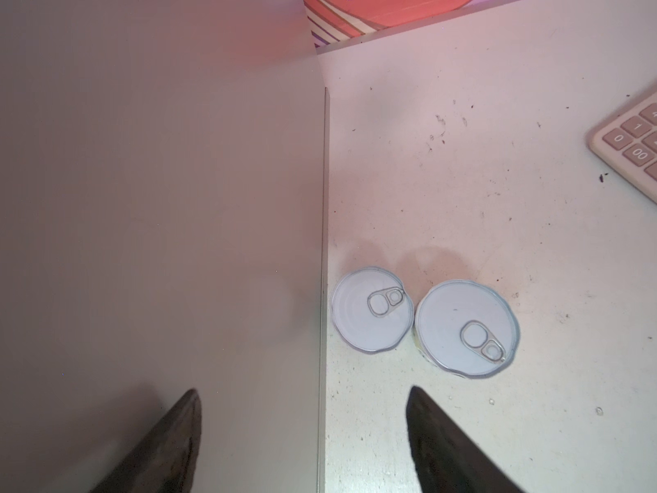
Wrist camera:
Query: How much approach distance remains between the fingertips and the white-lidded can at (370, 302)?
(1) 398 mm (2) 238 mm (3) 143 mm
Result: (3) 143 mm
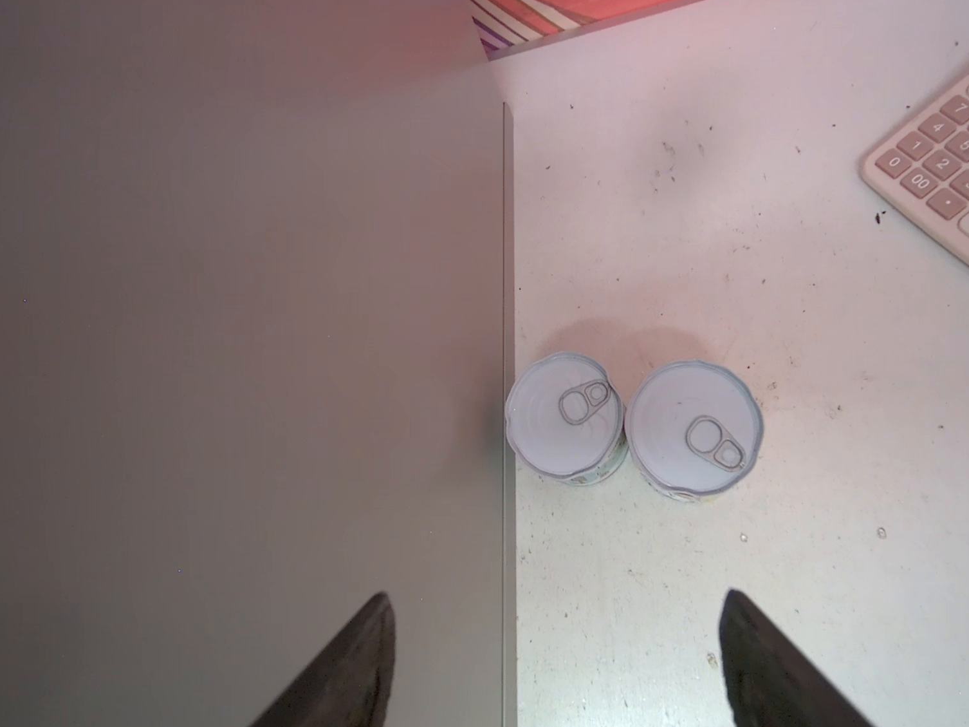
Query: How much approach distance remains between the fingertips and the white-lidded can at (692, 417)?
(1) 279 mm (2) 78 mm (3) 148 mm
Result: (3) 148 mm
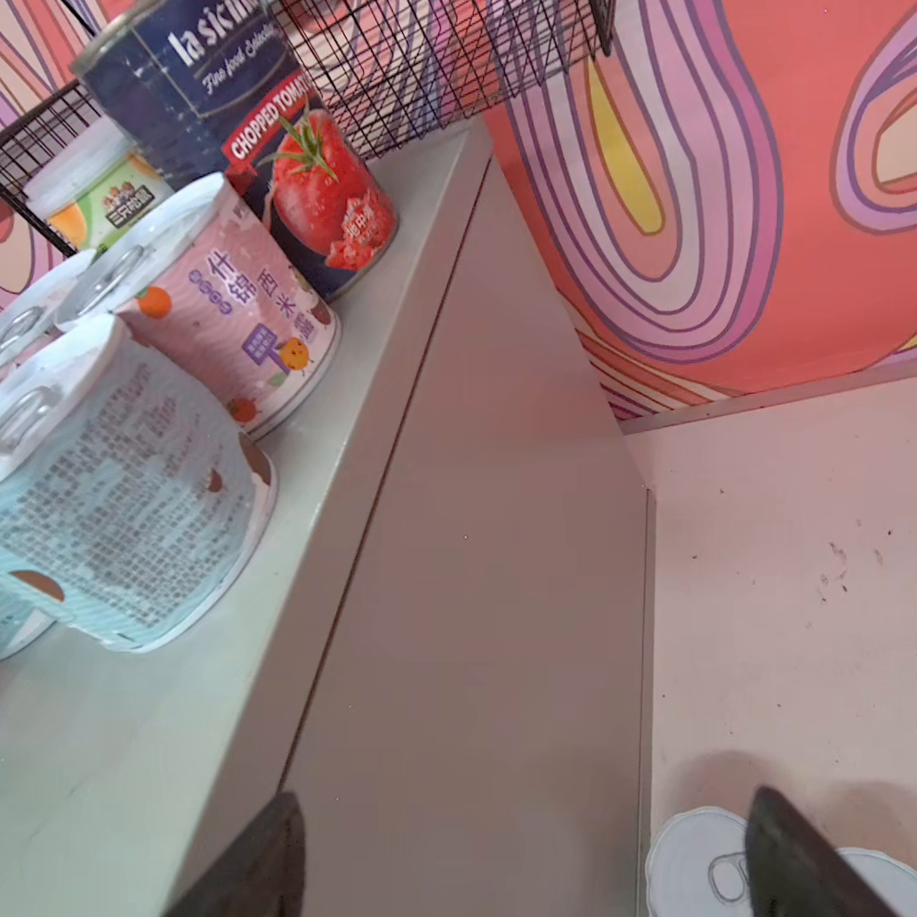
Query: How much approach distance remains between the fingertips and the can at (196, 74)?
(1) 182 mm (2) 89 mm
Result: (1) 182 mm
